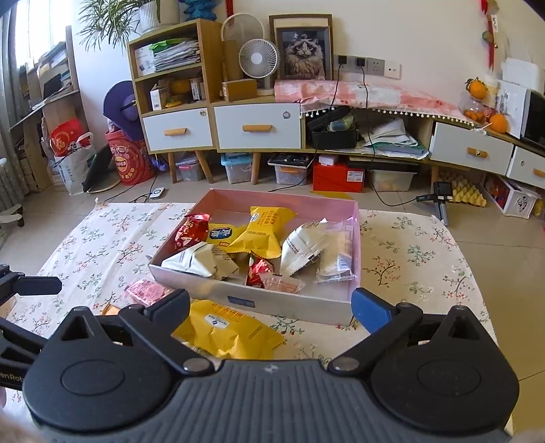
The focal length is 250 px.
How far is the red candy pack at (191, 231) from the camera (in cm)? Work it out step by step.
Physical span ≈ 4.2 cm
Endpoints: (177, 230), (207, 234)
Span in the image = √((207 − 177)² + (234 − 230)²) = 30 px
Depth = focal length × physical span / span in the image = 250 × 4.2 / 30 = 35.0 cm
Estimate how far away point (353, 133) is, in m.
0.92
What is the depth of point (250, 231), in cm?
32.9
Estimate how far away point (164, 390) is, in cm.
4.5
